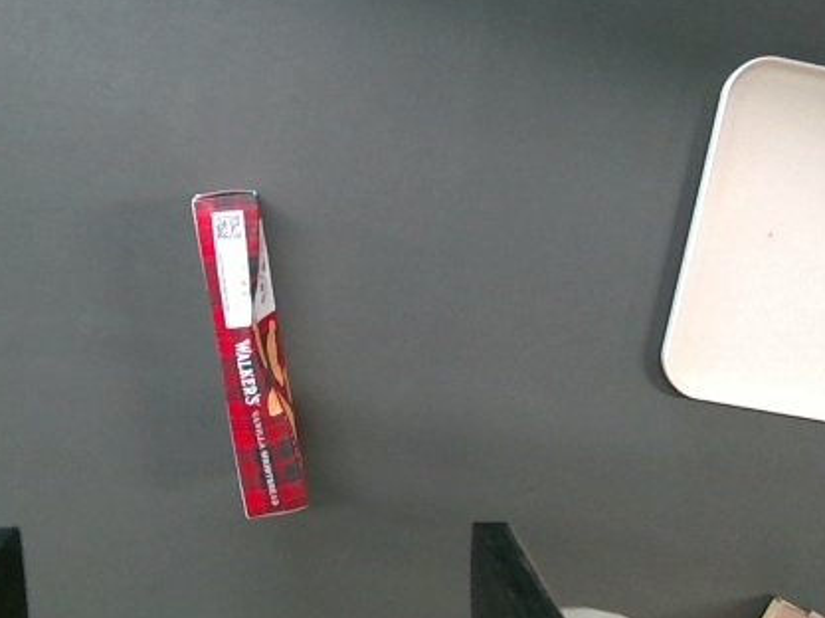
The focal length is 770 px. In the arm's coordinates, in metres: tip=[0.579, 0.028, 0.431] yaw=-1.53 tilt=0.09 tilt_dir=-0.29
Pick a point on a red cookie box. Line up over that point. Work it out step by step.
Red cookie box: pixel (256, 355)
Spot straight below the gripper: (262, 318)
Error right in the picture ~ -0.004 m
Error up in the picture ~ -0.019 m
Picture right, in the arm's axes = (cos(yaw), sin(yaw)) = (cos(-1.53), sin(-1.53)) = (0.041, -0.999)
Picture up, in the arm's axes = (-sin(yaw), cos(yaw)) = (0.999, 0.041)
Move = error right * picture right + error up * picture up = -0.004 * (0.041, -0.999) + (-0.019) * (0.999, 0.041) = (-0.019, 0.003) m
Target = tip + move = (0.579, 0.028) + (-0.019, 0.003) = (0.560, 0.031) m
Distance to move = sqrt((-0.019)**2 + 0.003**2) = 0.019 m
Lined up to begin with (within 0.02 m)? 0.019 < 0.02, so yes
